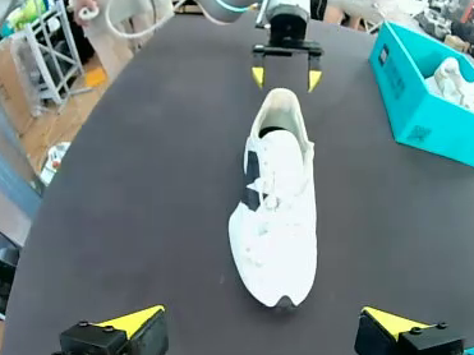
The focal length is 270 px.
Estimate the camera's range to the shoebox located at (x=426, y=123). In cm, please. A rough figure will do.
43cm
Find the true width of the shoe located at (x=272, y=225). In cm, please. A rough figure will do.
9cm
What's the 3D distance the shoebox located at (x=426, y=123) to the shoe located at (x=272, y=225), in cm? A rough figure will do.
38cm
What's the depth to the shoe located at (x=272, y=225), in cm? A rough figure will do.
30cm
